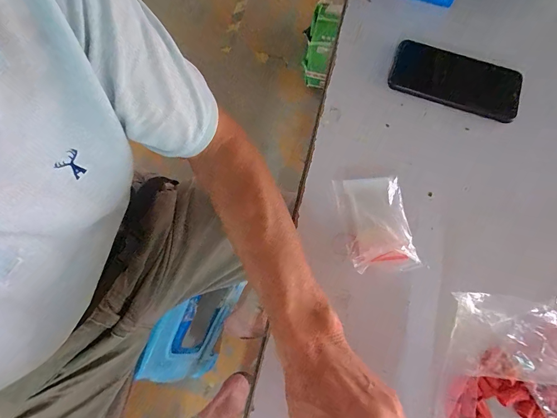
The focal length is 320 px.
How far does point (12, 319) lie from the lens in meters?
0.270

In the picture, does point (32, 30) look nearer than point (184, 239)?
Yes

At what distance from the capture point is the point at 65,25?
0.643 ft

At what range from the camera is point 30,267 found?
10.70 inches

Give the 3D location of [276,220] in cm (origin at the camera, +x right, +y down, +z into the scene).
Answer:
(-0.2, 1.1, 31.4)

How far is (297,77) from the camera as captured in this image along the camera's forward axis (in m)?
1.389

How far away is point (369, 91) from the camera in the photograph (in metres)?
0.427

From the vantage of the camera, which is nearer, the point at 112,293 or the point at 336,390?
the point at 336,390

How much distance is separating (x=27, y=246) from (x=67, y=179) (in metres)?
0.063

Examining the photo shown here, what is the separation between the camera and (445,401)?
0.977 ft

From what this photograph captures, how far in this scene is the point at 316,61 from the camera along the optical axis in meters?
1.271

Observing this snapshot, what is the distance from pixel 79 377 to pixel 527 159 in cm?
66.5

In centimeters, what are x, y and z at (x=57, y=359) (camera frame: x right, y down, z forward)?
(-24.3, 16.5, 34.9)

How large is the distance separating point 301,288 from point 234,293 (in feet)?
2.027

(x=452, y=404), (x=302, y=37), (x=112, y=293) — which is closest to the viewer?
(x=452, y=404)

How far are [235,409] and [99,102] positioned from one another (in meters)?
0.689

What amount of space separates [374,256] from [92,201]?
0.933 feet

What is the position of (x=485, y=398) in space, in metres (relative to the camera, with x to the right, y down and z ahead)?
(0.192, 0.176, 0.294)

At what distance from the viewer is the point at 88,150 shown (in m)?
0.271

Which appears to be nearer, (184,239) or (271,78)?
(184,239)

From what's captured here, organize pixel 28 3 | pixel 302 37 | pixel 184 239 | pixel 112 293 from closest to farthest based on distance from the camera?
pixel 28 3 < pixel 112 293 < pixel 184 239 < pixel 302 37

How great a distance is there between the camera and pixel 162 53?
0.261 metres

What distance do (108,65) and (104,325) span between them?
11.44 inches
